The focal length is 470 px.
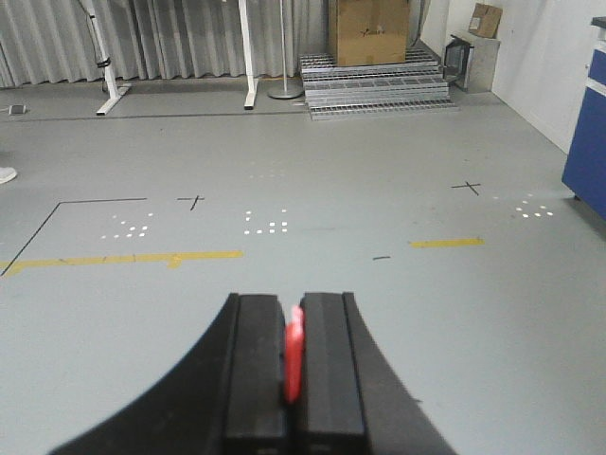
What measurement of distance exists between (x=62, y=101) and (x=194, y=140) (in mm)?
1413

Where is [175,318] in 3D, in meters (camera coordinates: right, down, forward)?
(-0.378, 0.365, 1.517)

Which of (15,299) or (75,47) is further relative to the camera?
(75,47)

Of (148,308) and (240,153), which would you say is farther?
(240,153)

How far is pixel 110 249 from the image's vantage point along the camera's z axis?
1.860 m

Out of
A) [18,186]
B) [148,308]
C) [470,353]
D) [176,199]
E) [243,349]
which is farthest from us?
[18,186]

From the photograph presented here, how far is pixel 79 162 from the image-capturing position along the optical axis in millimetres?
2586

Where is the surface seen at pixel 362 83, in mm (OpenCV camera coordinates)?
(473, -827, 3160)

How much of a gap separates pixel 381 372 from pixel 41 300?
178.7 cm

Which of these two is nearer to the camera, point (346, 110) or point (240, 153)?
point (240, 153)

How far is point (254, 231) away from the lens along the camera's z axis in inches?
75.77

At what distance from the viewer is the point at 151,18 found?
354.2 centimetres

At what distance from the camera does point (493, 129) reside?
107.42 inches

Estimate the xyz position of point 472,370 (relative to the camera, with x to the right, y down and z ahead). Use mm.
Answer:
(500, 453, 1300)

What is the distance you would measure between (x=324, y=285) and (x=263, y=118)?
1.711 meters

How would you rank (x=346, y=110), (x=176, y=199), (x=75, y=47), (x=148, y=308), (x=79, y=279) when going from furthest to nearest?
(x=75, y=47) > (x=346, y=110) > (x=176, y=199) > (x=79, y=279) > (x=148, y=308)

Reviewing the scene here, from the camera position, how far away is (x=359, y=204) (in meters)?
2.078

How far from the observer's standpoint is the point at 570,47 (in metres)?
2.361

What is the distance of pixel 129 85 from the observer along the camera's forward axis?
12.068ft

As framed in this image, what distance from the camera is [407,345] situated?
4.531 ft

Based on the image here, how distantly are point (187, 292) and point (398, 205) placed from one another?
38.67 inches

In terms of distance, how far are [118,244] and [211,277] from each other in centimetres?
46.8

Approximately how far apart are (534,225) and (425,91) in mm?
1492
